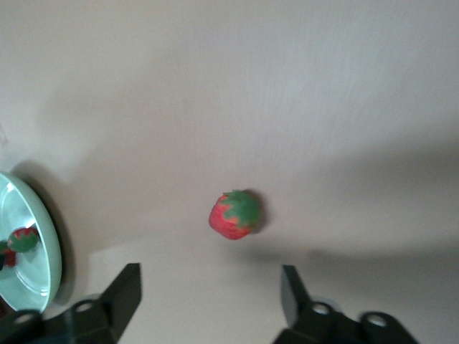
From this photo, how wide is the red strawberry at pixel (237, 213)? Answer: Approximately 1.2 inches
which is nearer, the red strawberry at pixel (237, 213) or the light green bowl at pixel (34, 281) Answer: The red strawberry
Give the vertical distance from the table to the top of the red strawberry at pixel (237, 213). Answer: Approximately 0.9 inches
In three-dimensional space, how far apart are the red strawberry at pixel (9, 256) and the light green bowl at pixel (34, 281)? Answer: Approximately 1.8 inches
